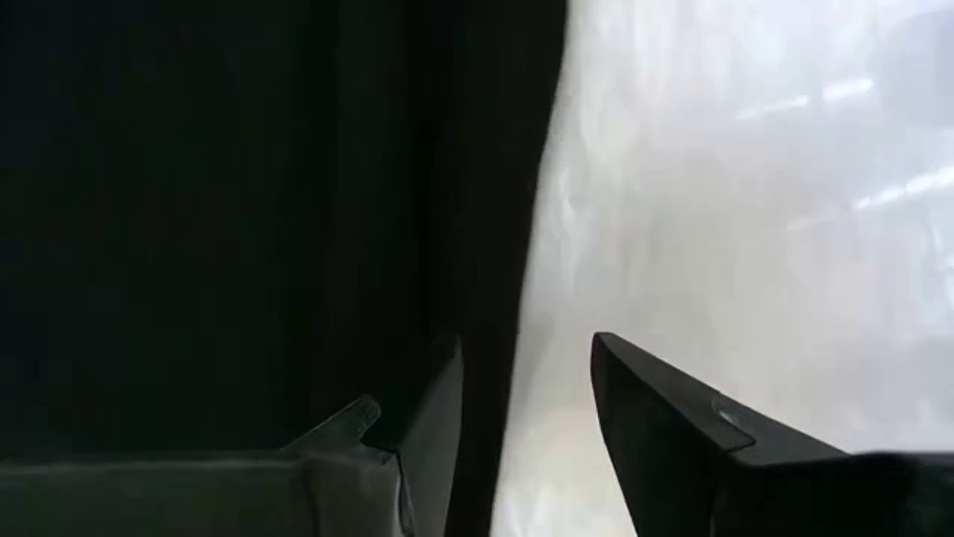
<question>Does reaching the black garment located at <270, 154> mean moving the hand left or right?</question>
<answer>left</answer>
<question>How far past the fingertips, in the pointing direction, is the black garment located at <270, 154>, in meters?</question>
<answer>0.047</answer>
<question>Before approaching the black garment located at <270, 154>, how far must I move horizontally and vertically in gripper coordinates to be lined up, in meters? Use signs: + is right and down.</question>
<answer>(-0.072, -0.040)</answer>
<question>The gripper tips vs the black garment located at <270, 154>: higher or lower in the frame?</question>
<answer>lower</answer>
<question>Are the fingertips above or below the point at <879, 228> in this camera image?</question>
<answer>below</answer>
